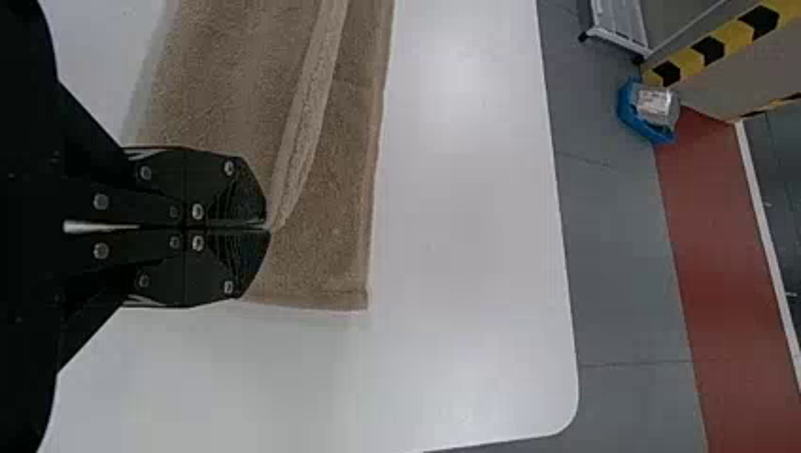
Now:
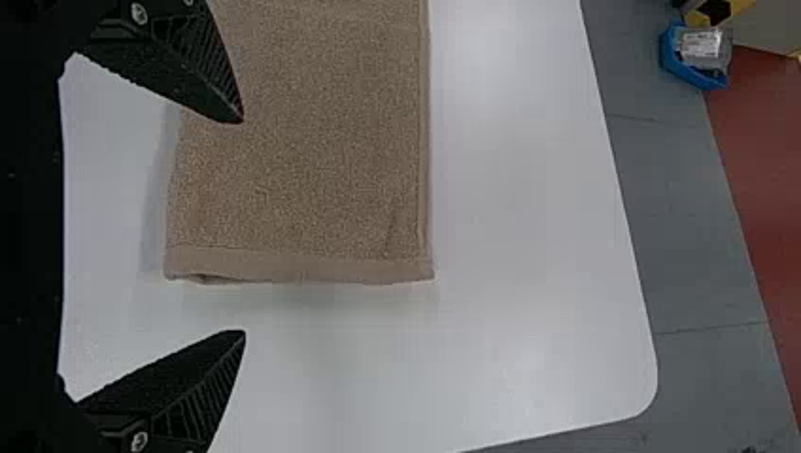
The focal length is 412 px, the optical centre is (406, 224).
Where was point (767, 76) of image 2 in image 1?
[707, 137]
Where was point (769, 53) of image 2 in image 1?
[710, 117]
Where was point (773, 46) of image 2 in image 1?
[713, 111]
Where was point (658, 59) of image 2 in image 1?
[616, 109]
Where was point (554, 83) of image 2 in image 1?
[512, 131]
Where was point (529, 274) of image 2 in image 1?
[474, 300]
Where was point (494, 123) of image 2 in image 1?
[455, 161]
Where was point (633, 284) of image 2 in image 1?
[564, 316]
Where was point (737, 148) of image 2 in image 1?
[678, 198]
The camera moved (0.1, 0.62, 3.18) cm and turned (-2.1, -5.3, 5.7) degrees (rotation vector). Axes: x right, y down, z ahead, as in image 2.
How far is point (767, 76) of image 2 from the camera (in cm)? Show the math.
In image 1: (707, 137)
Lens distortion: small
With the camera's turn undone = (707, 137) rotated by (2.1, 5.3, -5.7) degrees = (761, 80)
Parallax in x = 761 - 767 = -6 px, too small to triangulate
Estimated depth ≈ 205.4 cm
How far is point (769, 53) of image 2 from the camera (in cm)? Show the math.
In image 1: (710, 117)
Lens distortion: small
With the camera's turn undone = (710, 117) rotated by (2.1, 5.3, -5.7) degrees = (763, 57)
Parallax in x = 763 - 769 = -6 px, too small to triangulate
Estimated depth ≈ 210.9 cm
